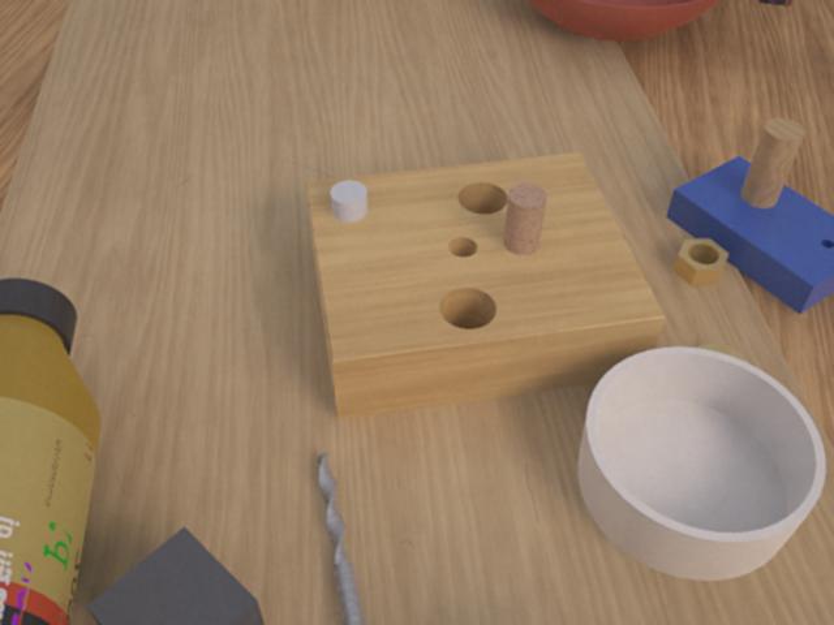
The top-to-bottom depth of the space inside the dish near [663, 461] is 2.2cm.
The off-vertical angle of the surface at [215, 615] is 90 deg.
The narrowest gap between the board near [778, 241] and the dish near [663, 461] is 5.6cm.
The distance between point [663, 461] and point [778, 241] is 10.2cm.
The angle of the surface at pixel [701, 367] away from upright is 2 deg.
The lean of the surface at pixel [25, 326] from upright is 51 deg.
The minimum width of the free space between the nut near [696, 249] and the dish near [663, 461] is 5.2cm.
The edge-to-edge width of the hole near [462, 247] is 1.0cm.
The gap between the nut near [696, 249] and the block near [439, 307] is 2.7cm.
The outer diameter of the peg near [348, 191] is 1.2cm.
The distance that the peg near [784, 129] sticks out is 3.0cm.
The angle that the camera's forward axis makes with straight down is 43 deg.
